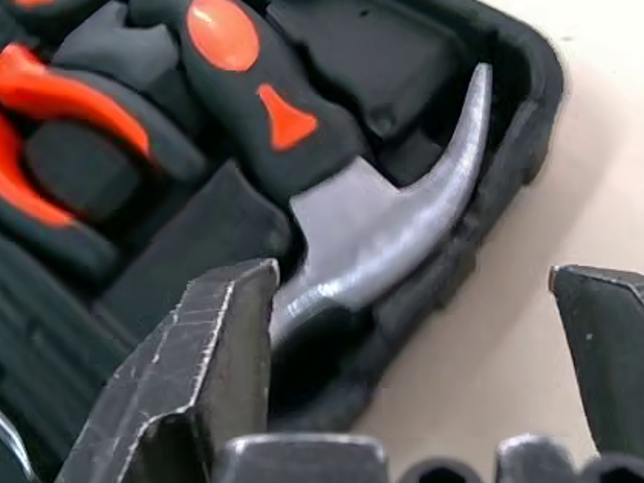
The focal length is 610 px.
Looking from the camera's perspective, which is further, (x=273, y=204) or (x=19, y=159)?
(x=19, y=159)

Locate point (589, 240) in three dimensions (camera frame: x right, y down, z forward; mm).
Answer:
(70, 0, 154)

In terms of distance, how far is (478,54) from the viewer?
0.563 ft

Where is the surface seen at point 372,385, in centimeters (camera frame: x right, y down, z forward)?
(1.1, 3.2, 13.4)

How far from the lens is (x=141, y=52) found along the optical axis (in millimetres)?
200

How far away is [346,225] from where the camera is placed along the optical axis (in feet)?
0.496

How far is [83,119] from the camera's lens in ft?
0.645

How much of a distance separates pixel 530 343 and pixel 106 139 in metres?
0.136

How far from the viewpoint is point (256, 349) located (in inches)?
3.64

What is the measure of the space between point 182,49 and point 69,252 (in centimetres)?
7.1

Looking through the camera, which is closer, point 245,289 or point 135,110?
point 245,289

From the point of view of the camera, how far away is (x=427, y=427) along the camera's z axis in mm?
143

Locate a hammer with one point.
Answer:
(383, 228)

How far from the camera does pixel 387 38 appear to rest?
0.183 metres

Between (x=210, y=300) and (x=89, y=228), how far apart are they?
10.8 cm

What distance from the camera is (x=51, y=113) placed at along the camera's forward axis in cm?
20.3

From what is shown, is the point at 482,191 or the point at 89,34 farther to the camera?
the point at 89,34

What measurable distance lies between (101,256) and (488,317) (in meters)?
0.104
